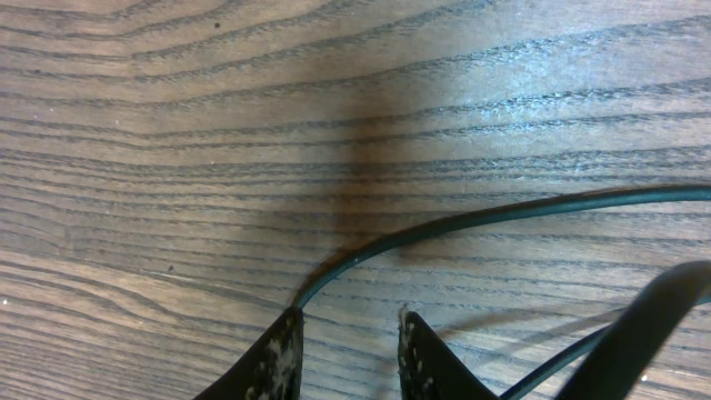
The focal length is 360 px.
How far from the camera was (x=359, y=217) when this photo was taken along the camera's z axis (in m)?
0.12

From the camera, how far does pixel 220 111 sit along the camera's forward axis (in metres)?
0.12

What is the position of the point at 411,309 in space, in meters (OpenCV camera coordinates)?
(0.018, 0.036, 0.118)

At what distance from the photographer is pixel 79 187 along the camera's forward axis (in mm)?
131

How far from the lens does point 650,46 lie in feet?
0.31

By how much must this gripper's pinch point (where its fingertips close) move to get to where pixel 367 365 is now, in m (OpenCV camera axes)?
(0.005, 0.023, 0.030)

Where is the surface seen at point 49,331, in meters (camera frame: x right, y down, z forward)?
(-0.125, 0.053, 0.145)

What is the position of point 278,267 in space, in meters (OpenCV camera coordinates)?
(-0.027, 0.023, 0.123)

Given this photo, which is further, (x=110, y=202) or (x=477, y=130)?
(x=110, y=202)

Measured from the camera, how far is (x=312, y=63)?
10.9 cm

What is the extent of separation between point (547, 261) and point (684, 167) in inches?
1.73

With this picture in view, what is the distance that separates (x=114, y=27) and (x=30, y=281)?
0.10 metres

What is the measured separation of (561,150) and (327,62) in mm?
73

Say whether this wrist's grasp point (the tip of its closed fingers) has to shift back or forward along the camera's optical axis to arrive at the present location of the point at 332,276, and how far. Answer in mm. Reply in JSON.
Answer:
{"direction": "forward", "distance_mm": 25}

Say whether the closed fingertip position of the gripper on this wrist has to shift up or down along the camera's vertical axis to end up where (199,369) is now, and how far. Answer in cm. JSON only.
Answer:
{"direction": "down", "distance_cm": 3.1}

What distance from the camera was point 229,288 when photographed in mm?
128

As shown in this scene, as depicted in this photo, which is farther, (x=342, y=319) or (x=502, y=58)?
(x=342, y=319)

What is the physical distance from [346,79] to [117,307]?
0.399ft

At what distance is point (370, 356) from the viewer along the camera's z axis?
12.4 cm

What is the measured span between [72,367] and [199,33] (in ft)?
0.47

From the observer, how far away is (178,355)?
0.450 feet

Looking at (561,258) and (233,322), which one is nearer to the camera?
(561,258)

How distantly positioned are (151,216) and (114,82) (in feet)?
0.15

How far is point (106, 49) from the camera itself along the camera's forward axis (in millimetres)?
119

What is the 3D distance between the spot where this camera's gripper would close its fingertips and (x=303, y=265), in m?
0.03
